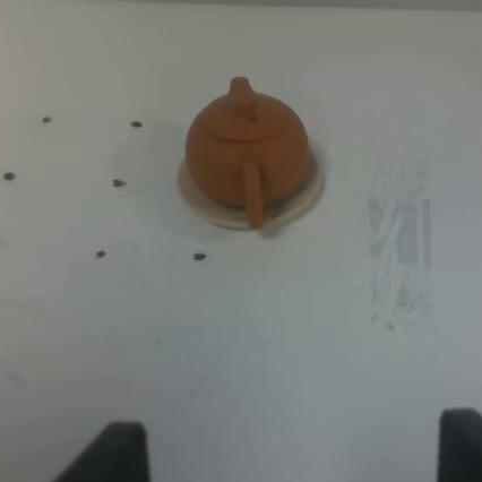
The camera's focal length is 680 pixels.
Which way, and how far, should the hand shift sideways to be centered on the teapot at x=246, y=143? Report lengths in centimeters.
=> Left by 1.3 centimeters.
How far ahead of the fingertips is the teapot at x=246, y=143, measured along the gripper's pointing direction?
Options: 35.1 centimeters | 18.0 centimeters
=> 35.1 centimeters
